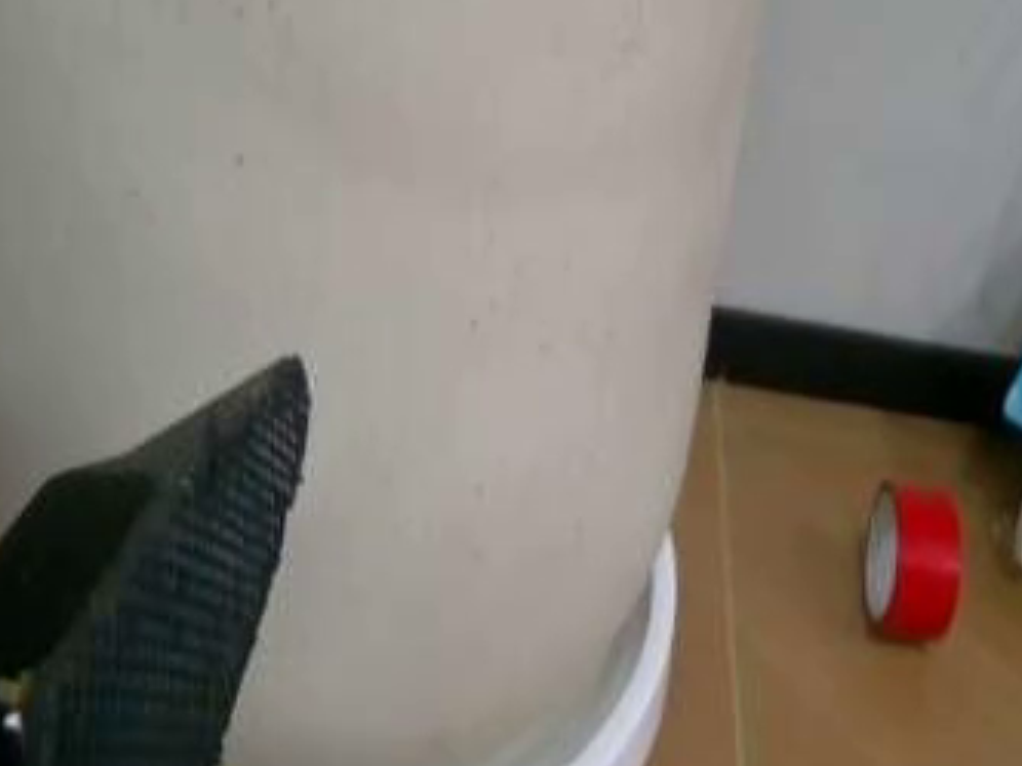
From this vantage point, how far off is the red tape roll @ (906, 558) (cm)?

75.4cm

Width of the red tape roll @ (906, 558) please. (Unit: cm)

7.6cm

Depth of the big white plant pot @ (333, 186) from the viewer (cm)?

32.8cm

